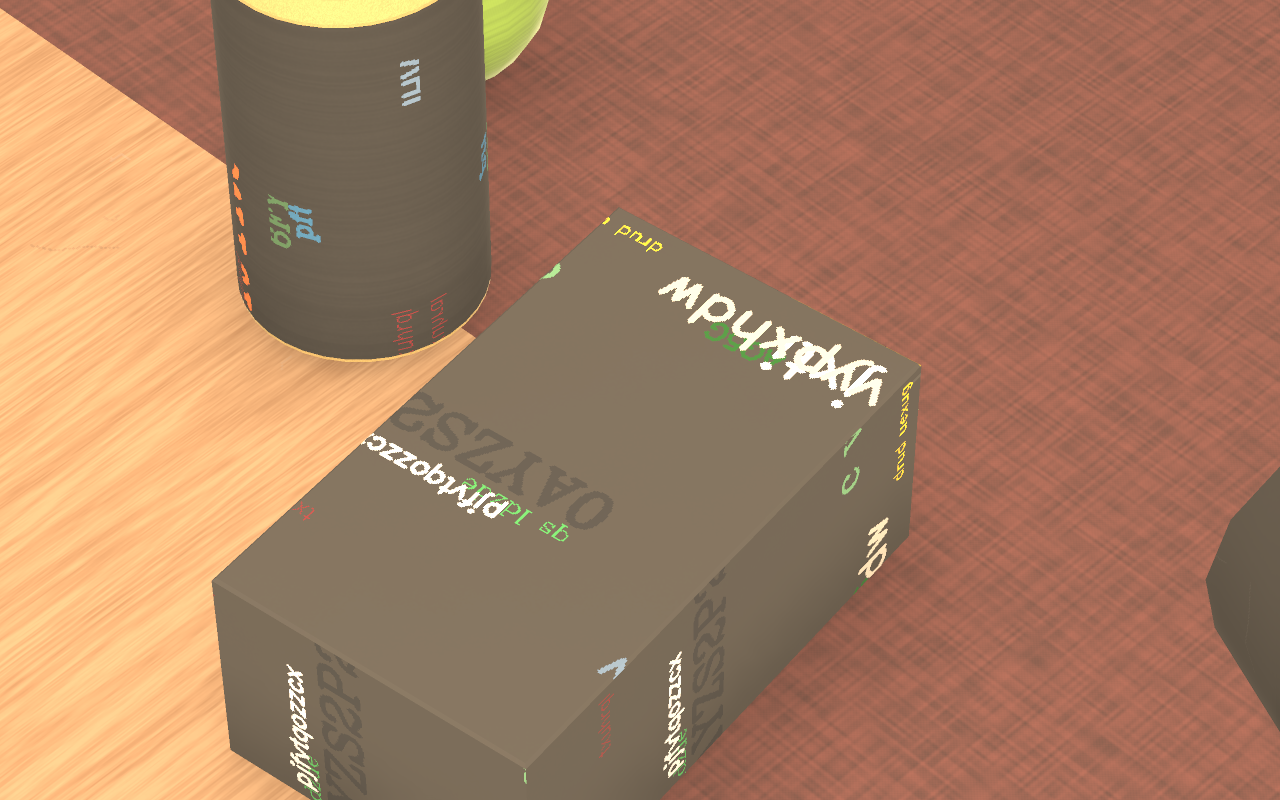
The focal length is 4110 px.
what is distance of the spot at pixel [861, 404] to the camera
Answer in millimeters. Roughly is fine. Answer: approximately 958 millimeters
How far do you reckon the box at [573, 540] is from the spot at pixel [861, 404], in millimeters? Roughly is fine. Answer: approximately 79 millimeters
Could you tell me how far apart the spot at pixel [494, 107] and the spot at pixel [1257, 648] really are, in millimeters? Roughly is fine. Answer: approximately 426 millimeters
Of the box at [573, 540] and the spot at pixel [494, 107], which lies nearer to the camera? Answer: the box at [573, 540]
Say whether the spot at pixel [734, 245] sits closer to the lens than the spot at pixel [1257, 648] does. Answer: no
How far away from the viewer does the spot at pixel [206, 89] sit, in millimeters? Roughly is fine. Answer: approximately 1128 millimeters
